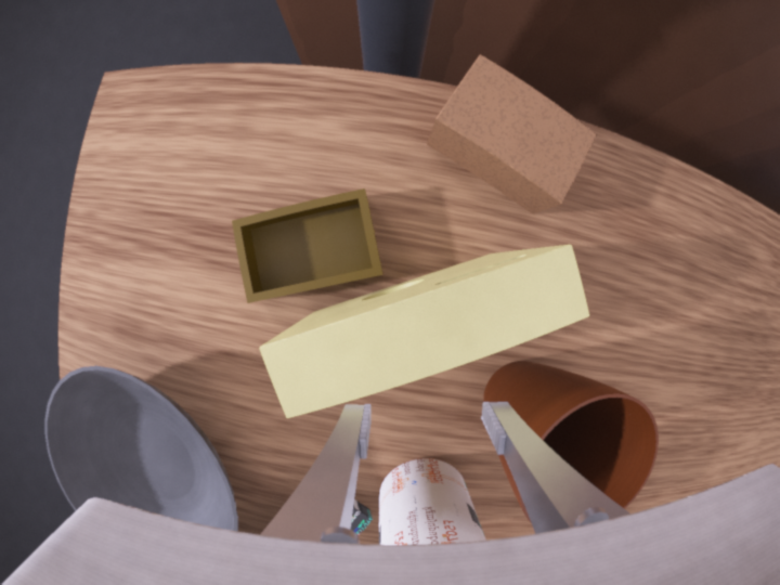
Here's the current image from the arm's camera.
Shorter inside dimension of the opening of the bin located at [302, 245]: 4.4 cm
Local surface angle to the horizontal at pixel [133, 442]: 0°
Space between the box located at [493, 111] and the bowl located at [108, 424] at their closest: 23.8 cm
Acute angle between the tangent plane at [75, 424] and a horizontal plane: 48°
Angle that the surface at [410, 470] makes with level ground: 90°
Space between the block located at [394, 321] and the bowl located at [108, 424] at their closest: 9.2 cm
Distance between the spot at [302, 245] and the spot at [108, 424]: 23.7 cm
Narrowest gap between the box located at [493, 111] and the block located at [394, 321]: 4.1 cm
